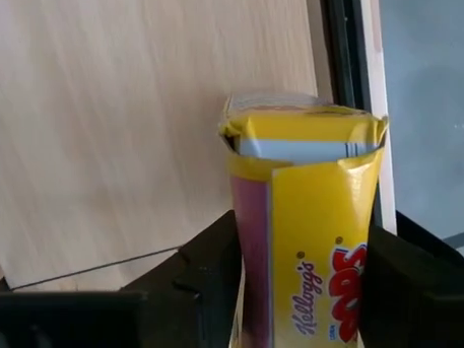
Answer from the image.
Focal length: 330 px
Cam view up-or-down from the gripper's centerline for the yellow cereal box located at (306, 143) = up
